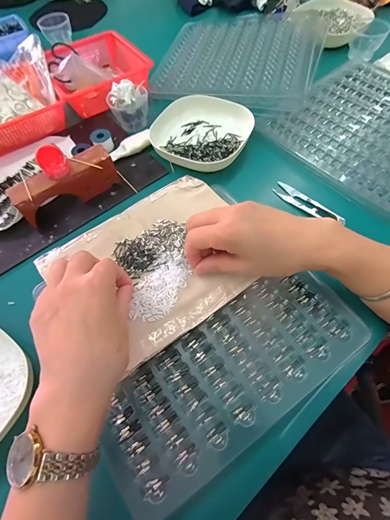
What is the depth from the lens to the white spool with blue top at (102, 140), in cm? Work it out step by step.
Edge pixels: (90, 134), (114, 147)
Real size across the view ≈ 4.2 cm
Apparent size = √((114 − 90)² + (147 − 134)²) = 27 px
Focal length ≈ 290 px
Distance = focal length × real size / apparent size = 290 × 4.2 / 27 = 45.1 cm
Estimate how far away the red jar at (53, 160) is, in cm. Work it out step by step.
Edge pixels: (41, 147), (64, 177)
Real size across the view ≈ 4.7 cm
Apparent size = √((64 − 41)² + (177 − 147)²) = 38 px
Distance = focal length × real size / apparent size = 290 × 4.7 / 38 = 35.9 cm
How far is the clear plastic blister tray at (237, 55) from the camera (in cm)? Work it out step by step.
Edge pixels: (156, 67), (318, 62)
Real size across the view ≈ 30.0 cm
Apparent size = √((318 − 156)² + (67 − 62)²) = 162 px
Distance = focal length × real size / apparent size = 290 × 30.0 / 162 = 53.7 cm
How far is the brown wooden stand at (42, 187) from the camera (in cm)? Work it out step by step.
Edge pixels: (18, 210), (111, 158)
Real size across the view ≈ 14.4 cm
Apparent size = √((111 − 18)² + (210 − 158)²) = 107 px
Distance = focal length × real size / apparent size = 290 × 14.4 / 107 = 39.0 cm
